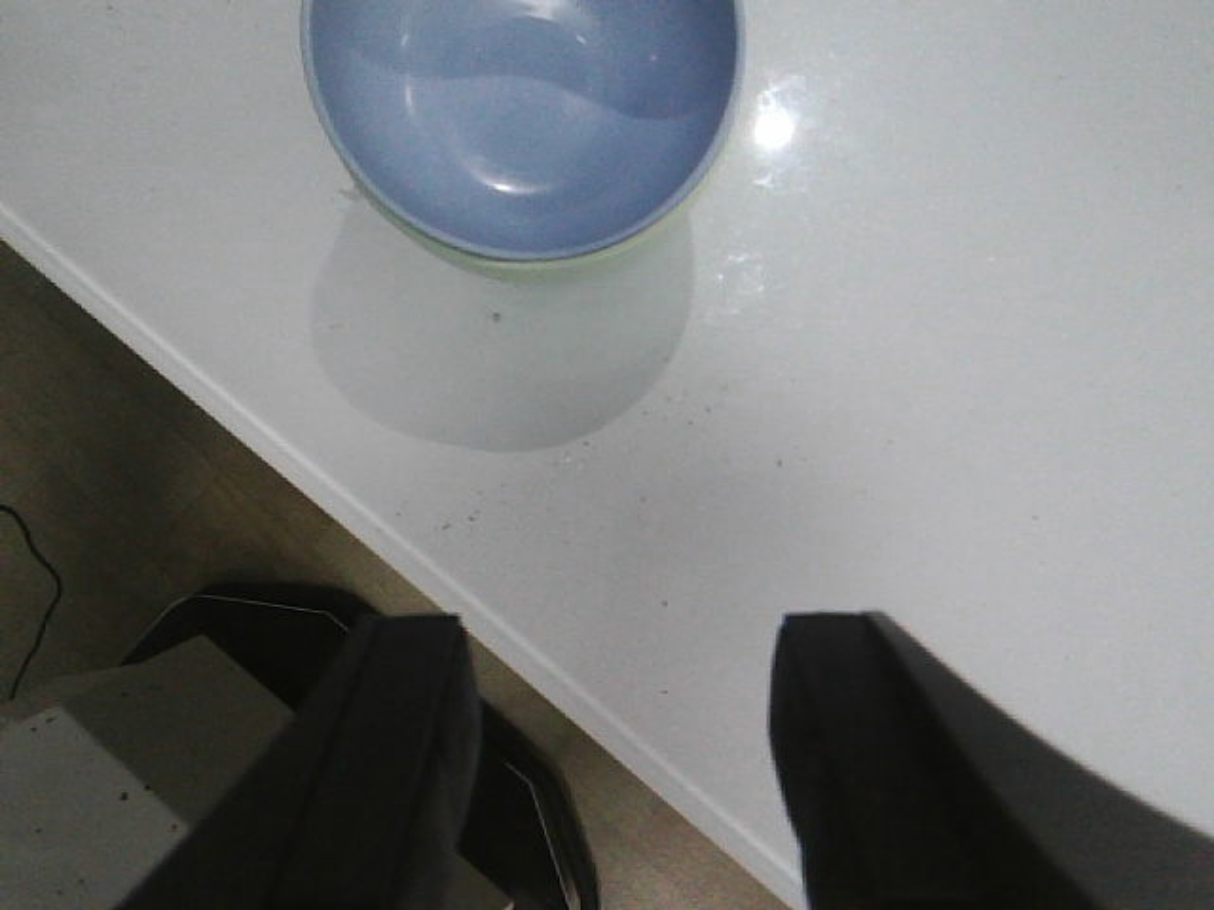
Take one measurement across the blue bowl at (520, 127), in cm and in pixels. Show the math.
True span ≈ 12.6 cm
Opposite edges: (327, 129), (723, 129)
Span in the image = 723 − 327 = 396 px
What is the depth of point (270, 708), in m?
0.885
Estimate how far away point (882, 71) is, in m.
0.379
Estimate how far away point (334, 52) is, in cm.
30.5
